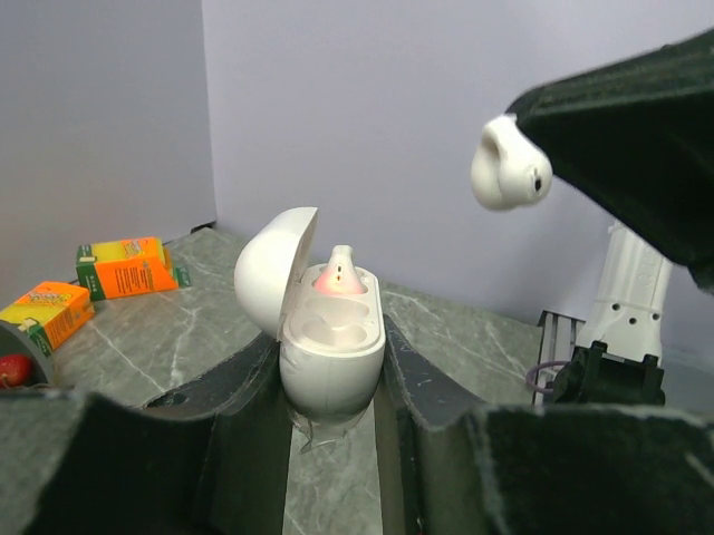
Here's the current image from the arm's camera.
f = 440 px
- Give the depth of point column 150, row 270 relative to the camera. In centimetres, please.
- 70.0 centimetres from the camera.
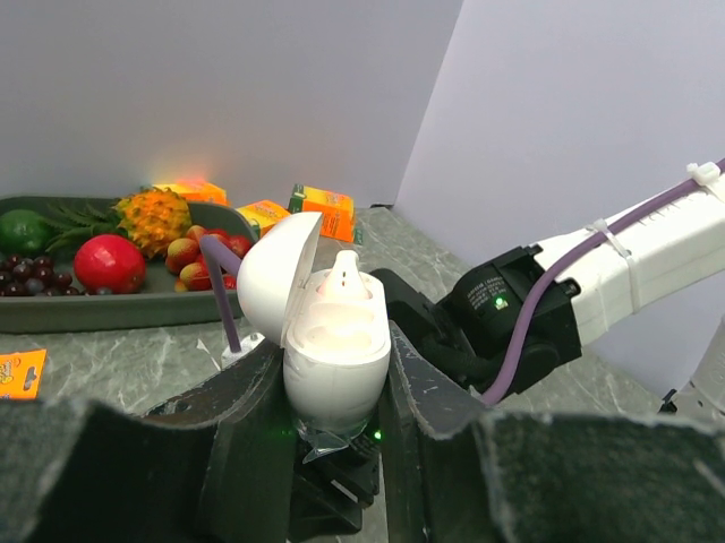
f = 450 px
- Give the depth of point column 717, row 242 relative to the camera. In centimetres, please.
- 27.6 centimetres from the camera.
